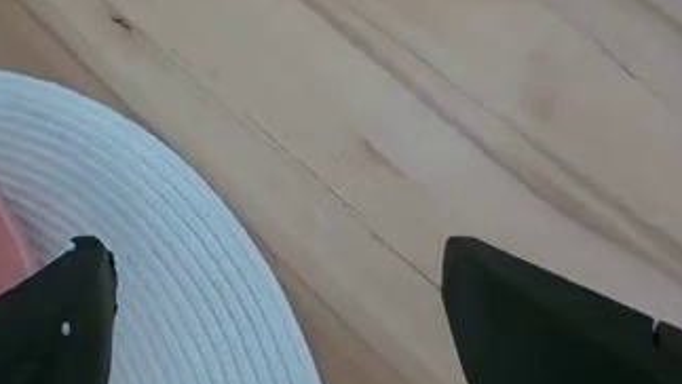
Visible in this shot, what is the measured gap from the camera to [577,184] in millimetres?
244

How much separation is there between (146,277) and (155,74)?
0.082 metres

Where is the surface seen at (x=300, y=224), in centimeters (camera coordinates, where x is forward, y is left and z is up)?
(25.6, 1.6, -1.2)

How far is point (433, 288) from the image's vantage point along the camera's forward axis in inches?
9.72

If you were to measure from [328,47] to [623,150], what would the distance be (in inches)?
4.17

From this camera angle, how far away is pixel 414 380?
24.4 centimetres

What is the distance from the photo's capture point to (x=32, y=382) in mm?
67

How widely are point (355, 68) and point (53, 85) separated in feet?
0.421

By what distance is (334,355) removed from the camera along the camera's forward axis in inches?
9.80

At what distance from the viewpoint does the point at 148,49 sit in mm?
274

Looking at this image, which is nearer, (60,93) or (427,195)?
(427,195)

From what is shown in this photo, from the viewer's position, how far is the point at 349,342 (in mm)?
249

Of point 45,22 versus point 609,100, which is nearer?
point 609,100

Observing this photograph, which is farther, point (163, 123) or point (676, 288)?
point (163, 123)

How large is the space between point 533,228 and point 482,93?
0.049m

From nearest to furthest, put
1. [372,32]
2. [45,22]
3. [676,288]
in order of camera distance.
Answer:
[676,288] < [372,32] < [45,22]

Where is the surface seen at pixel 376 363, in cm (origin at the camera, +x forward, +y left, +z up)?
(24.6, -1.1, -5.9)

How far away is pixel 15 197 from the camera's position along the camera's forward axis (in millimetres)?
272

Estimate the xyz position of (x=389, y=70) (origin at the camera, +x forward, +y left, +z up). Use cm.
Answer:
(25.8, -1.7, 4.5)

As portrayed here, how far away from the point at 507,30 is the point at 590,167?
55mm

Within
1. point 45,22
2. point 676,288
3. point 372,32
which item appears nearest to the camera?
point 676,288

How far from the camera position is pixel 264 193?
0.852 ft

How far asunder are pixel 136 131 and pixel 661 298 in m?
0.191
